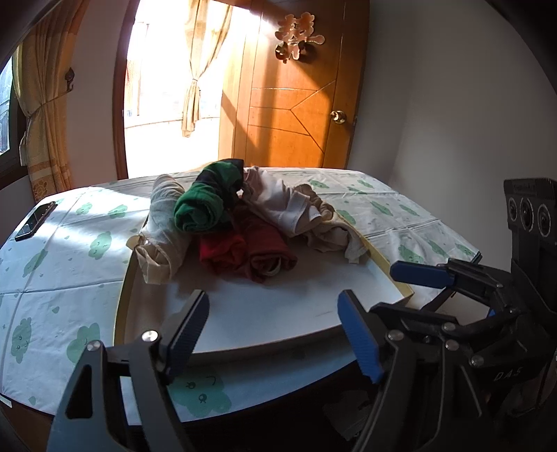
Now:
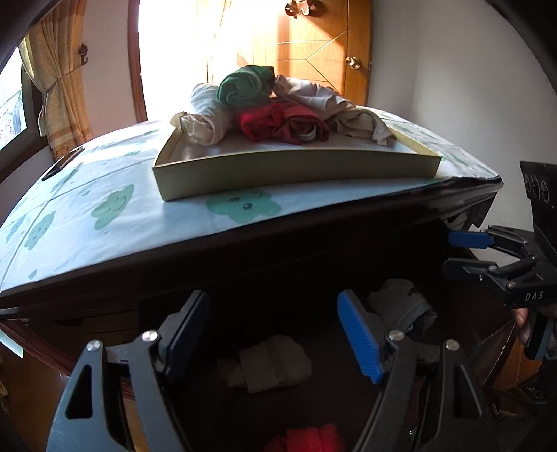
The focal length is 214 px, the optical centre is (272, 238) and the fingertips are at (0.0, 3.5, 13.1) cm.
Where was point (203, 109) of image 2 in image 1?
[159, 230]
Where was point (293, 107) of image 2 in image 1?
[258, 235]
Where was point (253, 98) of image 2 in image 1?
[212, 228]
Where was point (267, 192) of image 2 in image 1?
[220, 378]
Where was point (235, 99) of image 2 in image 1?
[193, 229]
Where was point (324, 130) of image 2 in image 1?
[291, 259]
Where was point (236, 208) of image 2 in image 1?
[192, 398]
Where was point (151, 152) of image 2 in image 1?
[113, 264]
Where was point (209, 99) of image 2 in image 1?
[166, 216]
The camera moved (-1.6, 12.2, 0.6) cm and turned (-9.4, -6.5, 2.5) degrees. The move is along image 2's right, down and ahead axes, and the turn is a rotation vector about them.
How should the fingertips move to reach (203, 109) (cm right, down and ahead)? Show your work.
Same point in image 1: (159, 230)
Lens distortion: too large to triangulate
Depth by eye: about 21.9 cm
Right of the camera: about -8.6 cm
Down from the camera: about -16.0 cm
From the fingertips = (right, down, depth) - fingertips = (-8.6, -16.0, 21.9) - (0.0, 3.5, 13.1) = (-8.6, -19.5, 8.8) cm
Between the fingers? no
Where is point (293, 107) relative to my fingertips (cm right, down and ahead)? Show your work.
Same point in image 1: (258, 235)
Lens distortion: too large to triangulate
Depth by eye: about 23.6 cm
Right of the camera: about 2.7 cm
Down from the camera: about -16.7 cm
From the fingertips = (right, down, depth) - fingertips = (2.7, -16.7, 23.6) - (0.0, 3.5, 13.1) = (2.7, -20.2, 10.5) cm
Between the fingers? no
